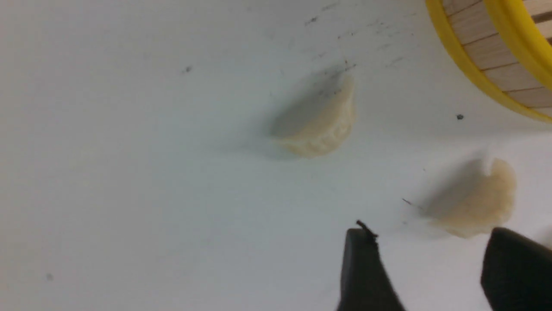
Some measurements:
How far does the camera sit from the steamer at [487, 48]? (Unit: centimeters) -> ~20.6 cm
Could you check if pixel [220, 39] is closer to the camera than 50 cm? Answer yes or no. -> yes
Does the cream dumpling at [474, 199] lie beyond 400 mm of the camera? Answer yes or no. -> no
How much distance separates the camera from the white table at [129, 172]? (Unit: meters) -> ~0.233 m
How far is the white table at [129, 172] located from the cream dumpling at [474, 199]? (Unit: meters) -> ~0.211 m
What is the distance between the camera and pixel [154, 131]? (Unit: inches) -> ~9.1 in
